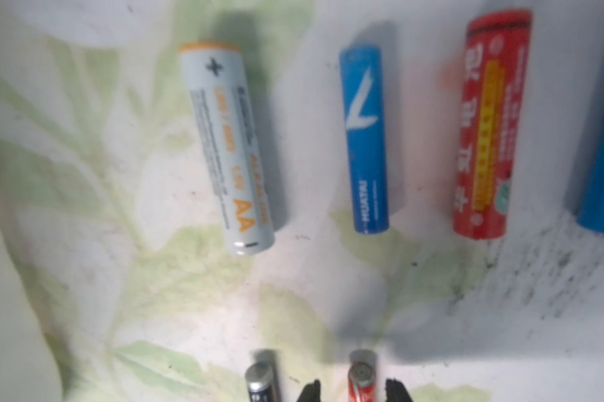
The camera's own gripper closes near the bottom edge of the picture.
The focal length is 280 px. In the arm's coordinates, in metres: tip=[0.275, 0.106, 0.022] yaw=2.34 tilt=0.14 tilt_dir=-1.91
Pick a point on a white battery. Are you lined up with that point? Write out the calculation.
White battery: pixel (212, 65)
Where the gripper would land: (347, 377)
Gap right in the image ~ -0.030 m
Gap up in the image ~ 0.091 m
Image right, in the arm's axes = (cos(yaw), sin(yaw)) = (cos(2.34), sin(2.34)) = (-0.696, 0.718)
Image up, in the arm's axes = (-sin(yaw), cos(yaw)) = (-0.718, -0.696)
Move = gap right * image right + gap up * image up = -0.030 * (-0.696, 0.718) + 0.091 * (-0.718, -0.696) = (-0.044, -0.085) m
Target = tip + move = (0.275, 0.106) + (-0.044, -0.085) = (0.231, 0.021) m
Distance to move = sqrt((-0.044)**2 + (-0.085)**2) = 0.096 m
Lined up (within 0.02 m)? 0.096 >= 0.02, so no
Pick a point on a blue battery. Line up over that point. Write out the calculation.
Blue battery: pixel (360, 58)
Where the gripper would land: (347, 377)
Gap right in the image ~ 0.003 m
Gap up in the image ~ 0.092 m
Image right, in the arm's axes = (cos(yaw), sin(yaw)) = (cos(2.34), sin(2.34)) = (-0.696, 0.718)
Image up, in the arm's axes = (-sin(yaw), cos(yaw)) = (-0.718, -0.696)
Move = gap right * image right + gap up * image up = 0.003 * (-0.696, 0.718) + 0.092 * (-0.718, -0.696) = (-0.068, -0.062) m
Target = tip + move = (0.275, 0.106) + (-0.068, -0.062) = (0.207, 0.044) m
Distance to move = sqrt((-0.068)**2 + (-0.062)**2) = 0.092 m
Lined up already (within 0.02 m)? 0.092 >= 0.02, so no
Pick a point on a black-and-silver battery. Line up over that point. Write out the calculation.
Black-and-silver battery: pixel (260, 376)
Where the gripper would land: (347, 377)
Gap right in the image ~ -0.031 m
Gap up in the image ~ -0.001 m
Image right, in the arm's axes = (cos(yaw), sin(yaw)) = (cos(2.34), sin(2.34)) = (-0.696, 0.718)
Image up, in the arm's axes = (-sin(yaw), cos(yaw)) = (-0.718, -0.696)
Move = gap right * image right + gap up * image up = -0.031 * (-0.696, 0.718) + (-0.001) * (-0.718, -0.696) = (0.022, -0.022) m
Target = tip + move = (0.275, 0.106) + (0.022, -0.022) = (0.297, 0.084) m
Distance to move = sqrt(0.022**2 + (-0.022)**2) = 0.031 m
Lined up already (within 0.02 m)? 0.031 >= 0.02, so no
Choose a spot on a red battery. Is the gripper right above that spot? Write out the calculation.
Red battery: pixel (498, 34)
Where the gripper would land: (347, 377)
Gap right in the image ~ 0.032 m
Gap up in the image ~ 0.096 m
Image right, in the arm's axes = (cos(yaw), sin(yaw)) = (cos(2.34), sin(2.34)) = (-0.696, 0.718)
Image up, in the arm's axes = (-sin(yaw), cos(yaw)) = (-0.718, -0.696)
Move = gap right * image right + gap up * image up = 0.032 * (-0.696, 0.718) + 0.096 * (-0.718, -0.696) = (-0.091, -0.044) m
Target = tip + move = (0.275, 0.106) + (-0.091, -0.044) = (0.184, 0.062) m
Distance to move = sqrt((-0.091)**2 + (-0.044)**2) = 0.101 m
Lined up (within 0.02 m)? 0.101 >= 0.02, so no
